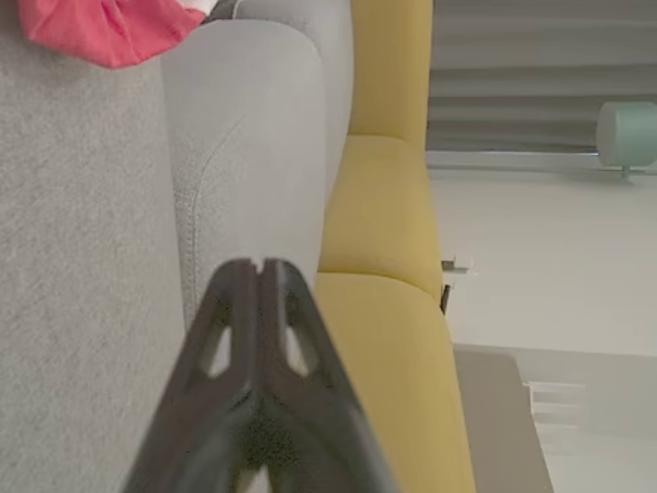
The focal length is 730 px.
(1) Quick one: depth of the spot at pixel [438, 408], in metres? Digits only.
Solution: 1.363
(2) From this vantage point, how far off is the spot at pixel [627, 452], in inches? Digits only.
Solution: 84.2
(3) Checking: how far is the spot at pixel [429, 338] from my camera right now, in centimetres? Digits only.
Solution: 159.5
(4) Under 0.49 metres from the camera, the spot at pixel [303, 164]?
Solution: No
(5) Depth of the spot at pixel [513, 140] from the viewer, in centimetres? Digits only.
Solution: 386.3
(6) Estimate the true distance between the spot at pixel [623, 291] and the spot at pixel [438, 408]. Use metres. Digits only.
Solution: 1.330
